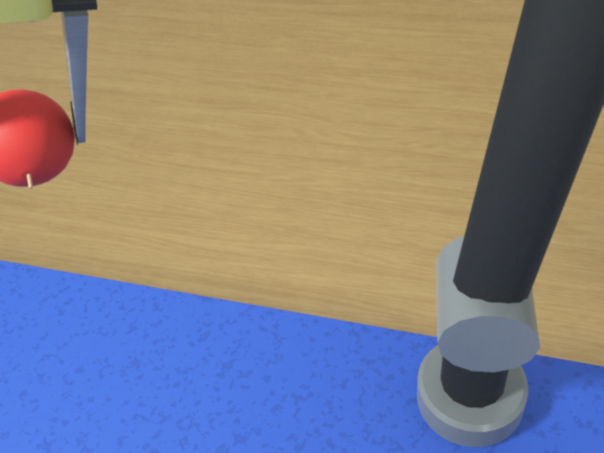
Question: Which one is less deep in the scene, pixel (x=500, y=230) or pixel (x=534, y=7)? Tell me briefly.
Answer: pixel (x=534, y=7)

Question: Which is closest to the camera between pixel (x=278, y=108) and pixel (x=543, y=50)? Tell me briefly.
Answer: It looks like pixel (x=543, y=50) is nearer.

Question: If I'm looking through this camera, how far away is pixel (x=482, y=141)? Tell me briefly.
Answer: About 2.047 m.

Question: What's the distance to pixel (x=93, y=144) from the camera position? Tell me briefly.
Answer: It's roughly 2.200 m from the lens.

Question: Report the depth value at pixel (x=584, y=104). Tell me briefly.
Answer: Approximately 0.367 m.

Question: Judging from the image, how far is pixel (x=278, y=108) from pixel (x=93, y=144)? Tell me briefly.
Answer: Best guess: 0.587 m.

